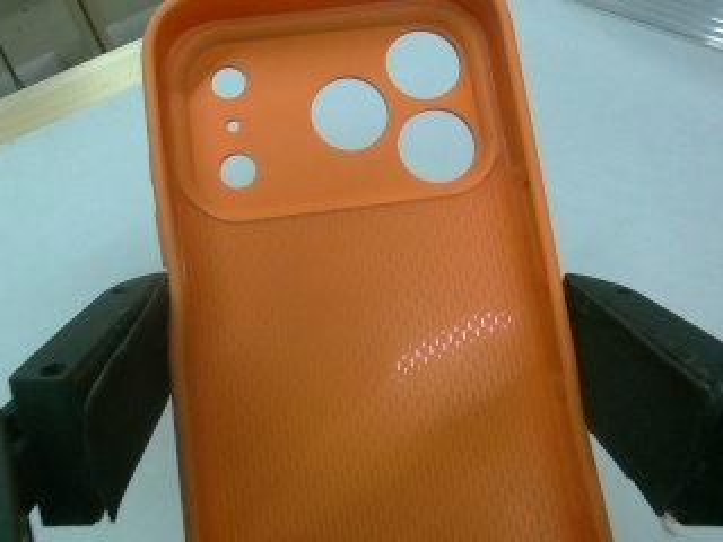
> Is point (579, 64) in front of the phone case at pixel (369, 281), as seen from the camera?
No.
> Taking depth into account, what's the distance between the phone case at pixel (369, 281) and point (495, 366) in mm? Roughly is fine.
28 mm.
> Point (495, 366) — depth in mm? Roughly is fine.
91 mm.
> Tell me the distance between the camera and point (466, 371). (in mm) Roughly is fine.
91 mm.
